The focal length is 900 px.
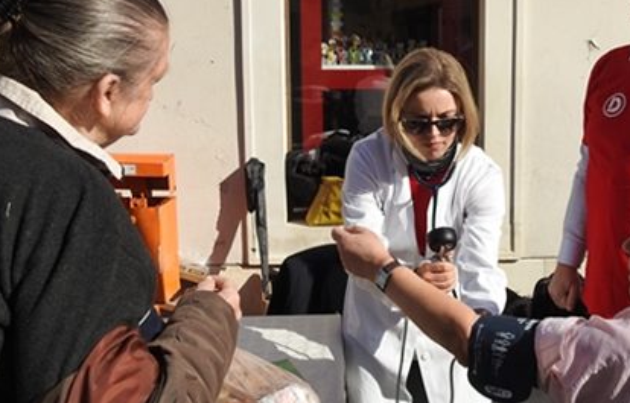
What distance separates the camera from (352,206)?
2840 mm

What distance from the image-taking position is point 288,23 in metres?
5.54

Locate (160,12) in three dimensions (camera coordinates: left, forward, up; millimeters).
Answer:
(256, 1545, 316)

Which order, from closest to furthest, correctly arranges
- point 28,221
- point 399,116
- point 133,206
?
point 28,221 < point 399,116 < point 133,206

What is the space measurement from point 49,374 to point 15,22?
0.55m

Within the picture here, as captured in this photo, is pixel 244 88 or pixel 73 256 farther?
pixel 244 88

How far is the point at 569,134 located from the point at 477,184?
8.73 feet

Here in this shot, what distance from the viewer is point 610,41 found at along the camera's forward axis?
202 inches

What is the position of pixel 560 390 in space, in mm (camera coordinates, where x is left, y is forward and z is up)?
(-480, 1726, -370)

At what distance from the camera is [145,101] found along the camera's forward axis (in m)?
1.58

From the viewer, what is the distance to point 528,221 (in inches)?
210

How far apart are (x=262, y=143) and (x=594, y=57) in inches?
78.8

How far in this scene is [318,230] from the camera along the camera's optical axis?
543 cm

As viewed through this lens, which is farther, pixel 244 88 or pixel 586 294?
pixel 244 88

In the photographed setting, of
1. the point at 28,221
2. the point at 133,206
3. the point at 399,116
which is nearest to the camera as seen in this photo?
the point at 28,221

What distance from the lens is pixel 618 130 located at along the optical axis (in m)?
2.85

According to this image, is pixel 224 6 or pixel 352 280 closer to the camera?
pixel 352 280

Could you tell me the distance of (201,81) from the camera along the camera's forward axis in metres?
5.26

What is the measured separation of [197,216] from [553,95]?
2.21m

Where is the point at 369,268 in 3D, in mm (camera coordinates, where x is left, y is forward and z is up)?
(-134, 2219, -165)

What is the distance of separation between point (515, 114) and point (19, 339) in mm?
4232

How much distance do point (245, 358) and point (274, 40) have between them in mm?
3303

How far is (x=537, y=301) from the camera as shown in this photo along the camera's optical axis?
14.5 feet
